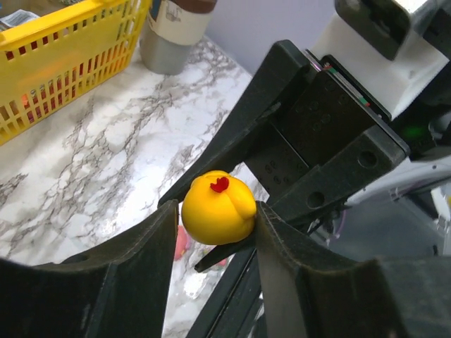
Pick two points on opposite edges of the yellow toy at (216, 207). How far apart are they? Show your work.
True span ≈ 3.5 cm
Endpoints: (182, 207), (256, 207)
Span in pixels = 256 − 182 = 74 px
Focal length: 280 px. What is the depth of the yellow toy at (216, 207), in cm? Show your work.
Distance = focal length × true span ÷ span in pixels = 280 × 3.5 ÷ 74 = 13.2 cm
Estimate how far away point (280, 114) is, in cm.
17.3
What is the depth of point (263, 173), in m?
0.21
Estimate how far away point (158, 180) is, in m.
0.55
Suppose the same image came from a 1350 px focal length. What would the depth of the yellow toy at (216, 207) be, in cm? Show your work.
Distance = focal length × true span ÷ span in pixels = 1350 × 3.5 ÷ 74 = 63.9 cm
